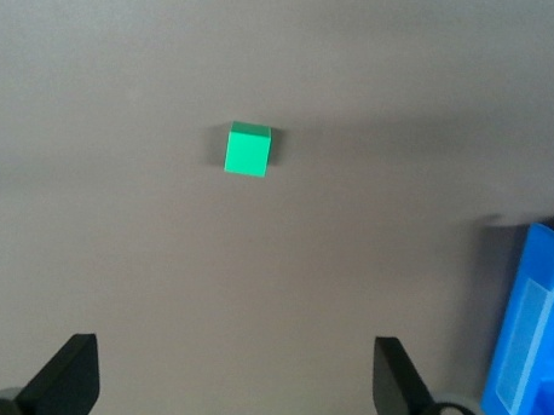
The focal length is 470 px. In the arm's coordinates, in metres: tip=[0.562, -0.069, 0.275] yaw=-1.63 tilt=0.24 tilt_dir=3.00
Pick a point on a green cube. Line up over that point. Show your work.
Green cube: at (247, 140)
Spot straight below the gripper: (259, 169)
Gap right in the image ≈ -0.009 m
Gap up in the image ≈ 0.024 m
Image right, in the arm's axes = (cos(yaw), sin(yaw)) = (cos(-1.63), sin(-1.63)) = (-0.059, -0.998)
Image up, in the arm's axes = (-sin(yaw), cos(yaw)) = (0.998, -0.059)
Move = gap right * image right + gap up * image up = -0.009 * (-0.059, -0.998) + 0.024 * (0.998, -0.059) = (0.024, 0.008) m
Goal = tip + move = (0.562, -0.069) + (0.024, 0.008) = (0.586, -0.061) m
Length of the move = sqrt(0.024^2 + 0.008^2) = 0.025 m
Already lined up (within 0.02 m)? 0.025 >= 0.02, so no
